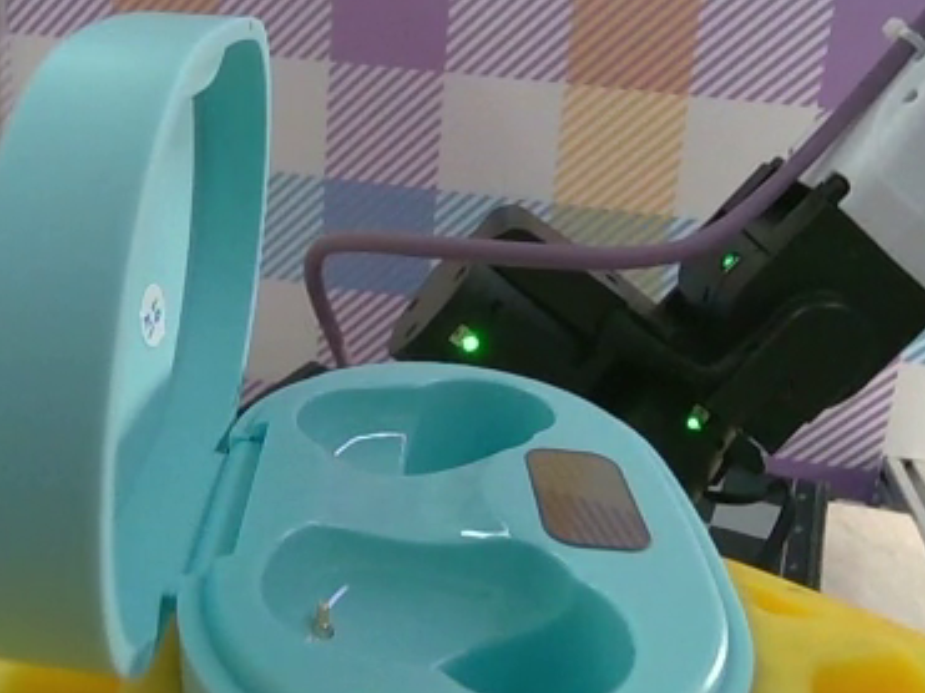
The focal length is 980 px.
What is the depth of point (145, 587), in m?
0.065
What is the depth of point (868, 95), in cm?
33.1
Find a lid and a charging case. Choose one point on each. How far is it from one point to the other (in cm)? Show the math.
Lid: pixel (98, 352), depth: about 5.1 cm
Charging case: pixel (494, 651), depth: about 6.6 cm
Difference in the image plane: about 3.0 cm
Depth difference = 6.6 - 5.1 = 1.5 cm
Total distance = sqrt(difference in the image plane^2 + depth difference^2) = sqrt(3.0^2 + 1.5^2) = 3.4 cm
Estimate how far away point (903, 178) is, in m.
0.307
